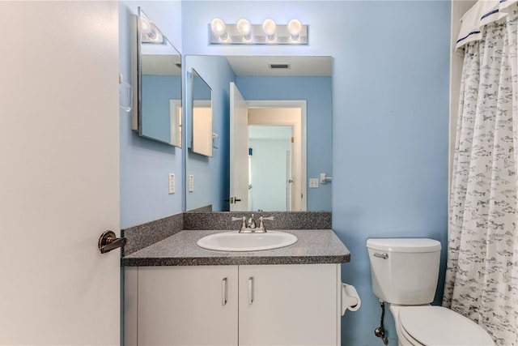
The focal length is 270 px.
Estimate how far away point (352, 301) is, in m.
1.280
